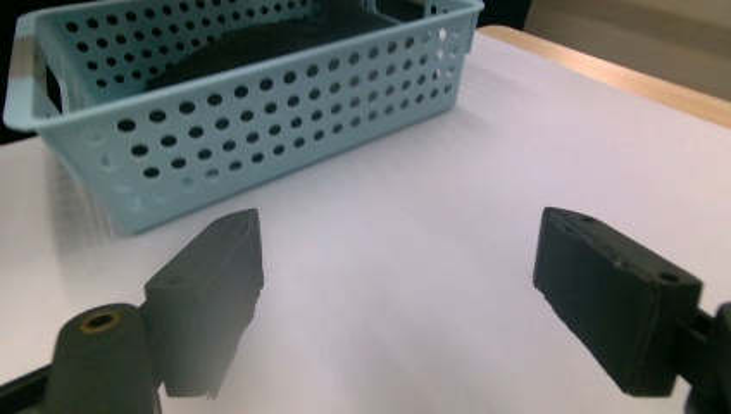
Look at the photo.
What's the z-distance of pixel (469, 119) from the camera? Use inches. It's 12.3 in away.
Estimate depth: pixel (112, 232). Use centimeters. Somewhere near 23.1 cm.
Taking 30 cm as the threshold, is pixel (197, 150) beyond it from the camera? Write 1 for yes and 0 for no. 0
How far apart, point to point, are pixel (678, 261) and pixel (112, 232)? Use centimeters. Best guess: 32.9 cm.
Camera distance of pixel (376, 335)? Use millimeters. About 178 mm from the camera.
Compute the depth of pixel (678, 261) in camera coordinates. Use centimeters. 20.4 cm or so.
